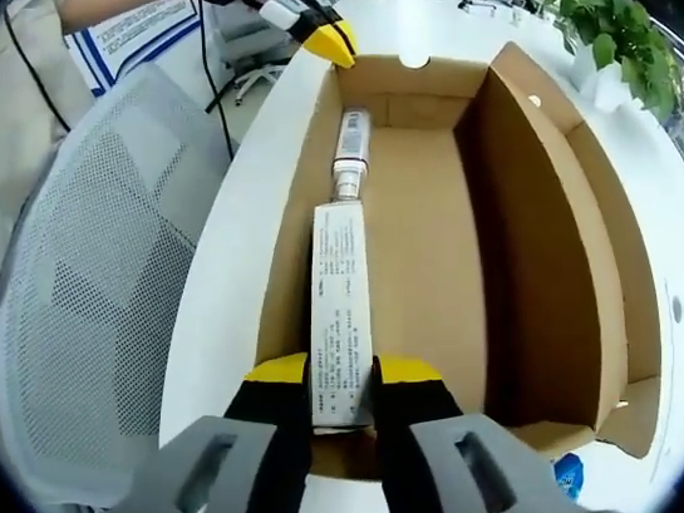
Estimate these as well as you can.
Edge to edge, the white carton at [339, 281] spans 26 mm.
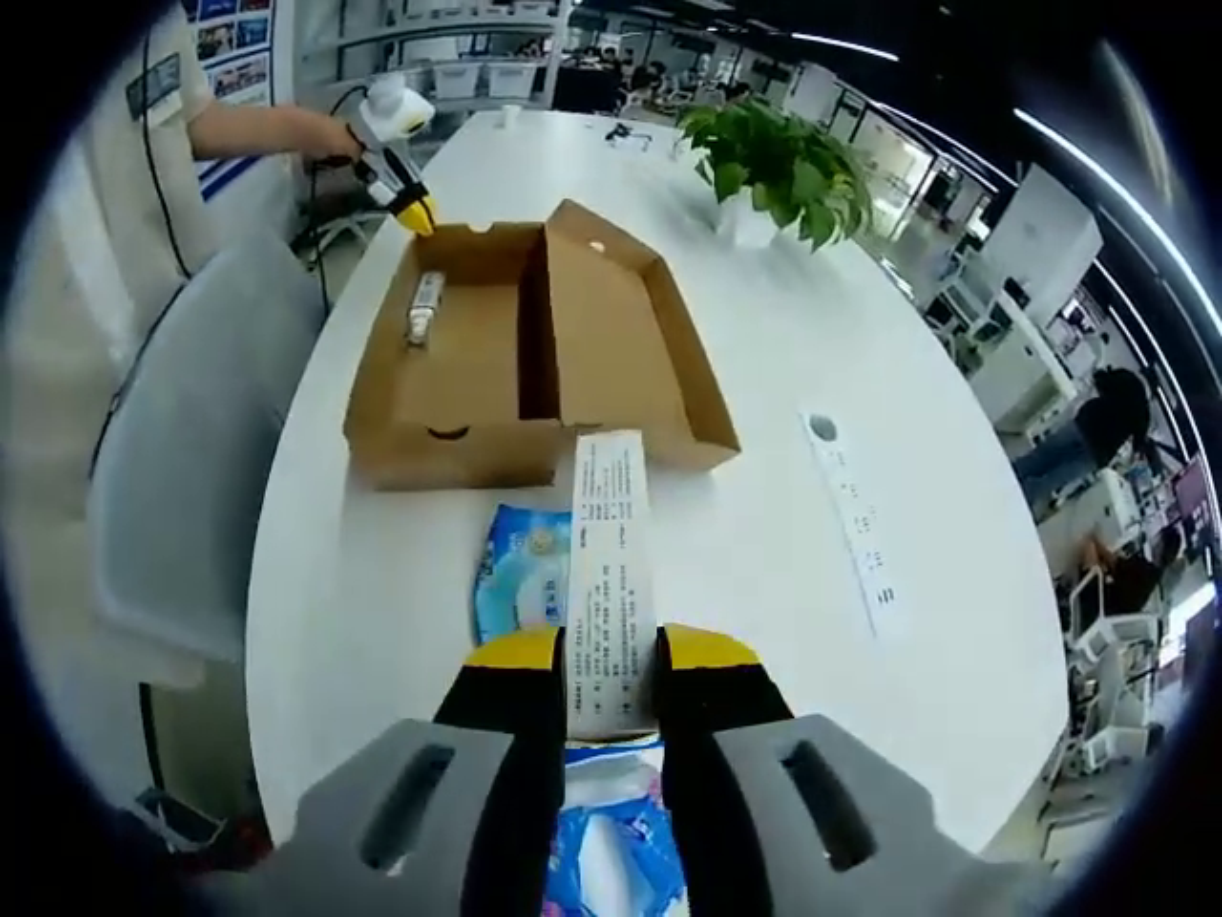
Edge to edge, the long white label strip at [613, 625] spans 24 mm.
